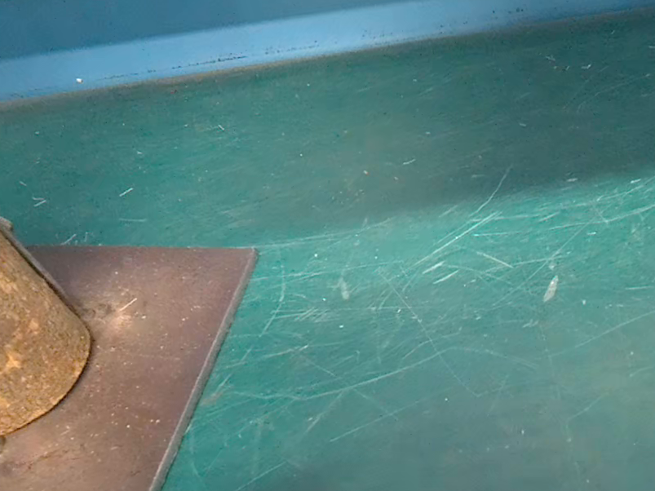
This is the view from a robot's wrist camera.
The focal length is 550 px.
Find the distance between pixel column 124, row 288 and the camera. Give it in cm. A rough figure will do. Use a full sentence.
Seen from the camera, pixel column 124, row 288 lies at a depth of 26 centimeters.
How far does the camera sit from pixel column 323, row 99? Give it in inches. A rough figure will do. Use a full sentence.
The distance between the lens and pixel column 323, row 99 is 13 inches.
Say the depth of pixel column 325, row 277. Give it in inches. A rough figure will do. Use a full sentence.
From the lens, pixel column 325, row 277 is about 9 inches away.
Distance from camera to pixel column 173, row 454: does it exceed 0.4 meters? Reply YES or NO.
NO.
